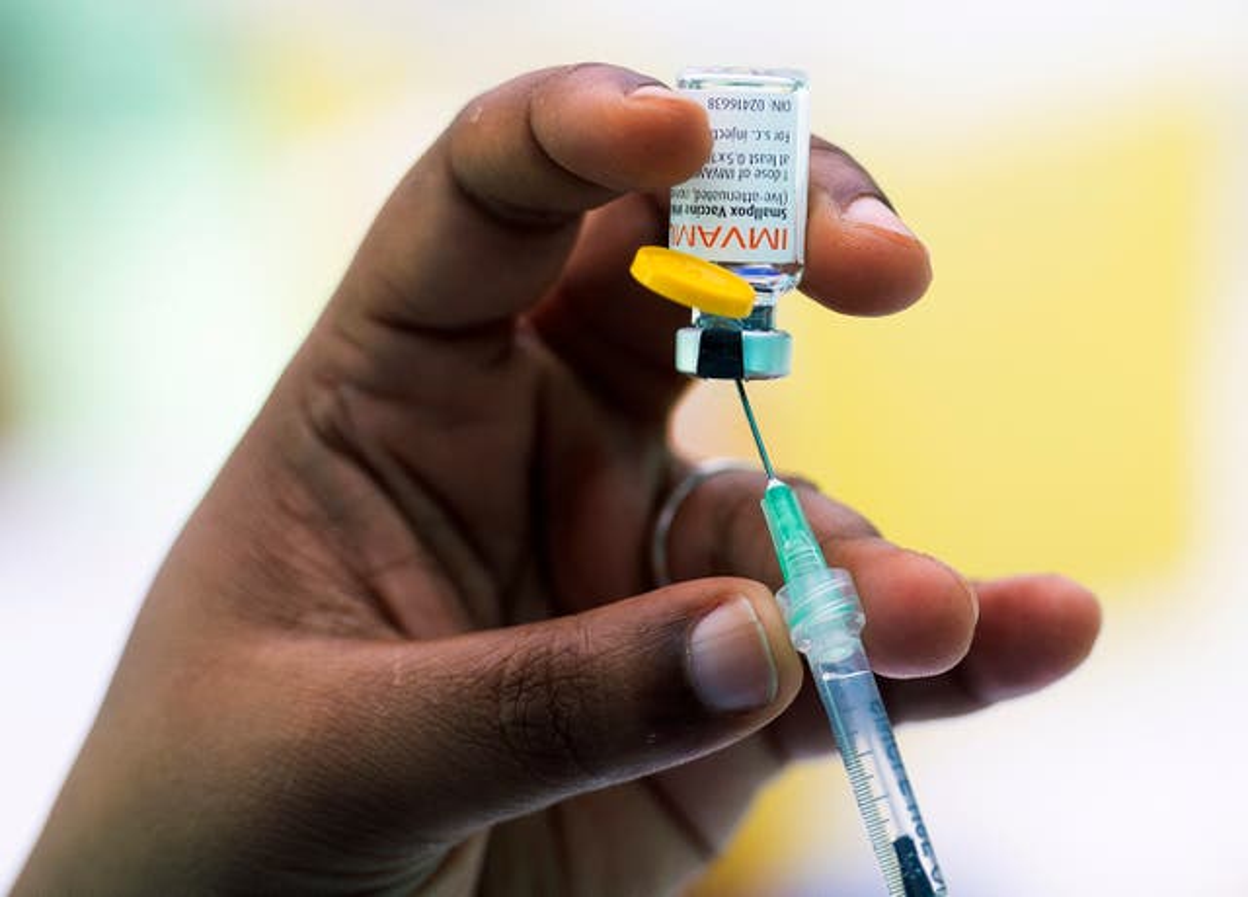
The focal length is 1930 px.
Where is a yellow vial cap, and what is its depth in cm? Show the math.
Location: (693, 281)
Endpoints: (632, 260), (753, 305)
Size in pixels = sqrt((753 - 632)^2 + (305 - 260)^2) = 129 px
Real size: about 1.5 cm
Distance = focal length * real size / size in pixels = 1930 * 1.5 / 129 = 22.4 cm
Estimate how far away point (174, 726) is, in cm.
24.5
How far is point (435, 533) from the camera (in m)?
0.295
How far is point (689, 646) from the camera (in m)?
0.212
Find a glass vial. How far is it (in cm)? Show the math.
Location: (743, 213)
Endpoints: (736, 377), (755, 69)
Size in pixels = sqrt((755 - 736)^2 + (377 - 69)^2) = 309 px
Real size: about 3.7 cm
Distance = focal length * real size / size in pixels = 1930 * 3.7 / 309 = 23.1 cm
